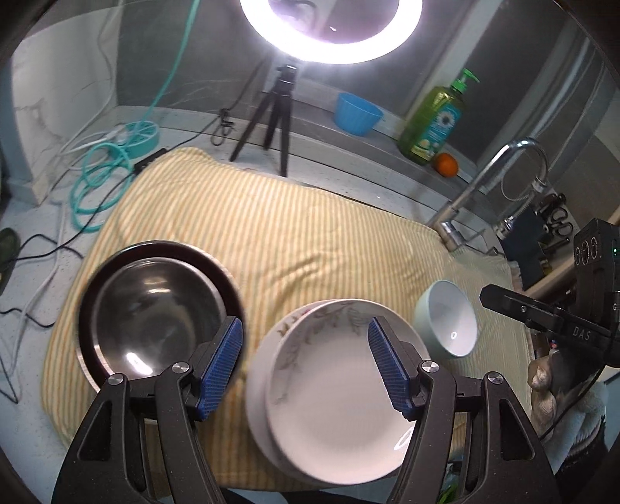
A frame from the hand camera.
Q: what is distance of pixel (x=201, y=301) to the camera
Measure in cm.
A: The depth is 17.4 cm.
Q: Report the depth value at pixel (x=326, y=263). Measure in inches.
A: 12.0 in from the camera.
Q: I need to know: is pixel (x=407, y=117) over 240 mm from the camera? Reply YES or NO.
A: YES
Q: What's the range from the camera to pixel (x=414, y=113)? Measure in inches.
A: About 19.3 in from the camera.
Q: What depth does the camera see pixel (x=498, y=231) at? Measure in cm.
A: Maybe 43.8 cm.
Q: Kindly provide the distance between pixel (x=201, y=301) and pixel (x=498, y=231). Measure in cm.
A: It's about 62.0 cm.
